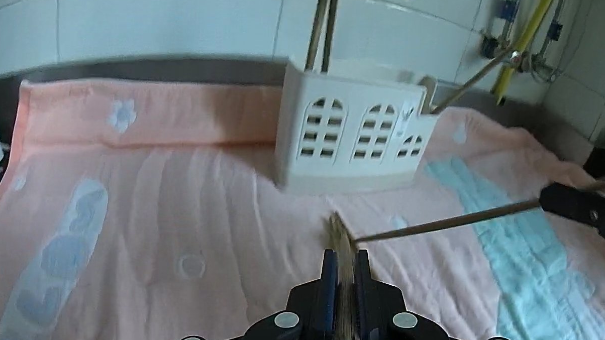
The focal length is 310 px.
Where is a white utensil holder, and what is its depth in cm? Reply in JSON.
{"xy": [354, 135], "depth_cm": 33.6}
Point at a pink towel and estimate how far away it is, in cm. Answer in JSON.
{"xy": [168, 218], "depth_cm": 26.9}
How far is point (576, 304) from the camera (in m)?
0.29
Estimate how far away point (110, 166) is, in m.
0.30
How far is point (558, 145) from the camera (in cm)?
61.8
